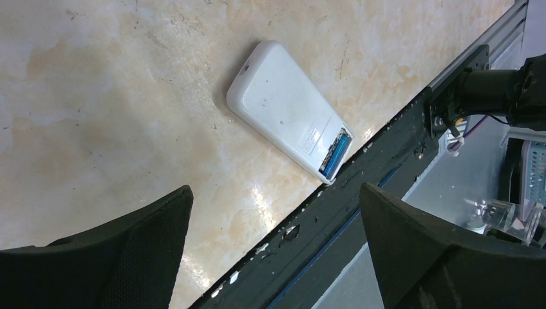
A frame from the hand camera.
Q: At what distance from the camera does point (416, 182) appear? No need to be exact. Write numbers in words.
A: Forty centimetres.
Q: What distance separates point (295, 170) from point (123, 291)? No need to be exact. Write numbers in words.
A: Seventeen centimetres.
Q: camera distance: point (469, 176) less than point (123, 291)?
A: No.
